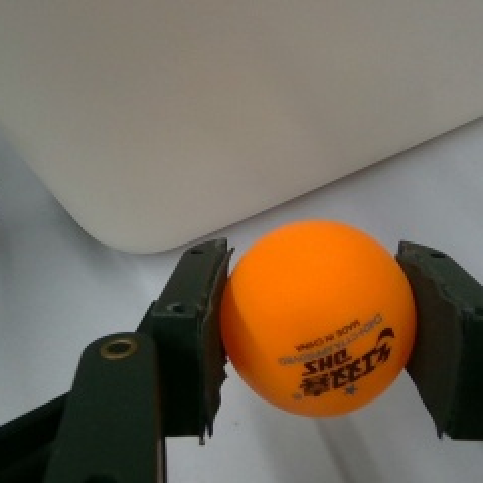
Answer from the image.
Operator: How much is the width of the orange ball? No need to be exact.
Robot: 0.03 m
Operator: How far from the camera would you say the orange ball is? No need to be exact.
Robot: 0.06 m
